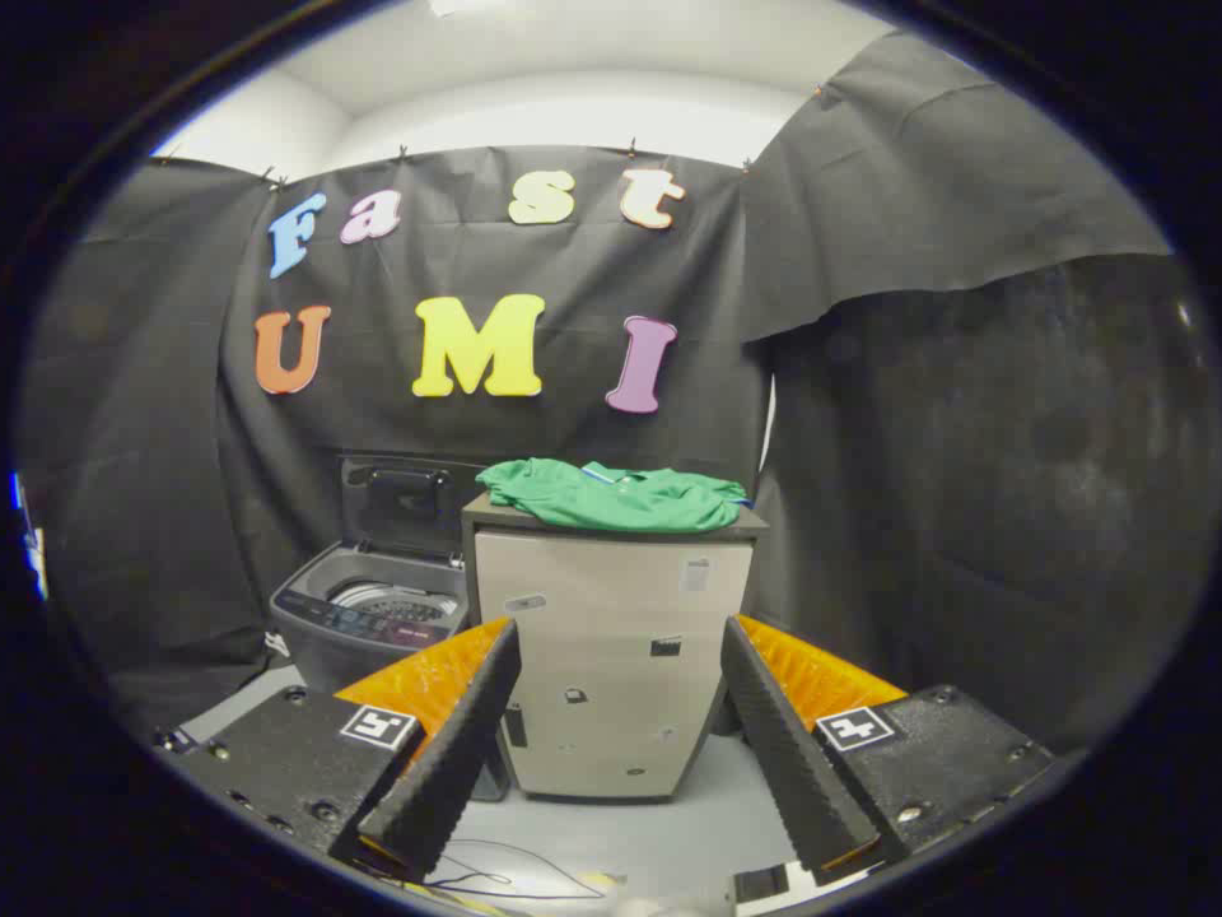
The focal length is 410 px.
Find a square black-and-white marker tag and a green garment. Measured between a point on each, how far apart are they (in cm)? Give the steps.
Square black-and-white marker tag: at (852, 727), depth ≈ 6.4 cm
Green garment: at (602, 498), depth ≈ 53.1 cm
Offset in the image plane ≈ 8.8 cm
Depth offset = 53.1 − 6.4 = 46.7 cm
Total distance = √(offset in the image plane² + depth offset²) = √(8.8² + 46.7²) = 47.5 cm
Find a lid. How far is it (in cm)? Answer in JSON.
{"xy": [405, 492], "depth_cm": 75.3}
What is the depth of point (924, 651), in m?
0.487
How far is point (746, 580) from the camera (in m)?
0.528
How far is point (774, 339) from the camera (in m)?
1.034
